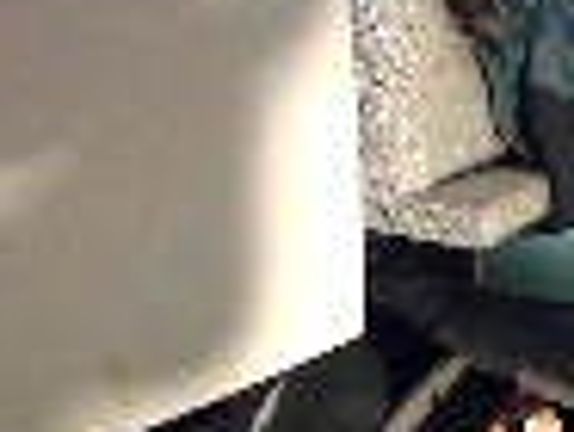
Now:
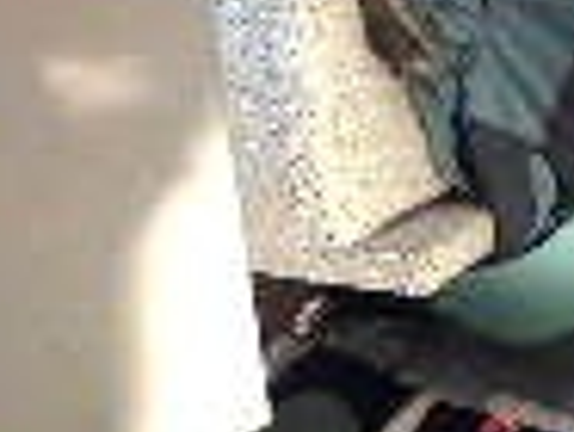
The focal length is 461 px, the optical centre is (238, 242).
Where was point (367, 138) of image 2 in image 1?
[431, 92]
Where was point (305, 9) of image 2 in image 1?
out of view
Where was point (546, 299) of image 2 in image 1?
out of view
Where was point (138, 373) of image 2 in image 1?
[252, 274]
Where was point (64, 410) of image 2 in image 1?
[183, 303]
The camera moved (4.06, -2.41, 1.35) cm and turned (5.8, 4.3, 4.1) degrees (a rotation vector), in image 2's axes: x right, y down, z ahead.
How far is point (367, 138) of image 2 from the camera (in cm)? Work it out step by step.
In image 1: (431, 92)
Lens distortion: too large to triangulate
Depth by eye ≈ 84.0 cm
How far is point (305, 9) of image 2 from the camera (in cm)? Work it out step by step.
In image 1: out of view, so can't triangulate
Depth by eye ≈ 73.5 cm
